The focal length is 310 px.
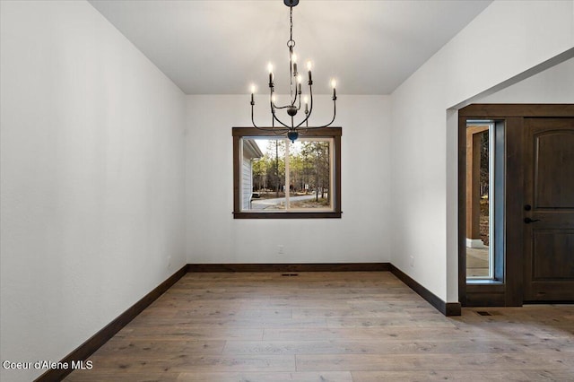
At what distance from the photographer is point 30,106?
184 centimetres

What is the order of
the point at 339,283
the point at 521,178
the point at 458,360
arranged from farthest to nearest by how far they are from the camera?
the point at 339,283
the point at 521,178
the point at 458,360

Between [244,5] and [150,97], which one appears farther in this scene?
[150,97]

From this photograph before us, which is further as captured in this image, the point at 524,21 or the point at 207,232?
the point at 207,232

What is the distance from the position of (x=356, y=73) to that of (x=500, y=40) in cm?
177

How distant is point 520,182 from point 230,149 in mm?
3770

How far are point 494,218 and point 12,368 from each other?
4276mm

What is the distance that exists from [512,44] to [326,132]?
110 inches

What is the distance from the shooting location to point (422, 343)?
8.35 ft

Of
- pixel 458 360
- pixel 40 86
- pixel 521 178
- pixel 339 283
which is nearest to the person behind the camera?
pixel 40 86

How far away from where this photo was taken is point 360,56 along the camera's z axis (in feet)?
11.1

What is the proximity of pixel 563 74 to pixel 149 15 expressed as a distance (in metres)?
4.21

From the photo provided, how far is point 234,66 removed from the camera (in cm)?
364

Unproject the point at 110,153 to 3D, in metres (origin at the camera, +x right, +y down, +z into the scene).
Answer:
(-1.55, -0.33, 2.68)

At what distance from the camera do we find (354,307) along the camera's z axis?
334cm

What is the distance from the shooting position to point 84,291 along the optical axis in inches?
91.3

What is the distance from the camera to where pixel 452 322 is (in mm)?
2971

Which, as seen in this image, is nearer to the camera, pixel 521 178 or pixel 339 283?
pixel 521 178

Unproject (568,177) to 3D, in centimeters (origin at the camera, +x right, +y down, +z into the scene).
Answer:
(310, -15, 336)

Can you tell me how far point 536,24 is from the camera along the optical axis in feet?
6.47

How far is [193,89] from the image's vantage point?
4480mm

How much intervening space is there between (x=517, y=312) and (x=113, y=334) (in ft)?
13.0

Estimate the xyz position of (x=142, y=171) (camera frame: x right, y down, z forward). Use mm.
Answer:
(-1552, -207, 3270)
